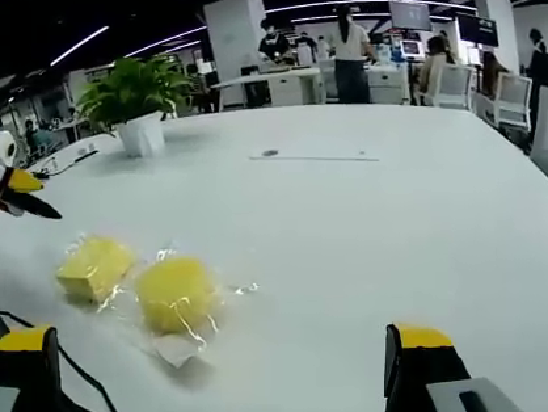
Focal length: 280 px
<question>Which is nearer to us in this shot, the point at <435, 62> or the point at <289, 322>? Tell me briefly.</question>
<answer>It looks like the point at <289, 322> is nearer.</answer>
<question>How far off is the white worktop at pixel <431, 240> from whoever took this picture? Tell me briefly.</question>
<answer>It's about 30.9cm away.</answer>
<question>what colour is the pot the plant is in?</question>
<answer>white</answer>
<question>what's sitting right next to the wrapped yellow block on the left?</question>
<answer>another wrapped yellow item</answer>
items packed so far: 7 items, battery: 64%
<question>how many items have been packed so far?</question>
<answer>7 items</answer>
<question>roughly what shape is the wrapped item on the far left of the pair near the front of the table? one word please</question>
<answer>cube</answer>
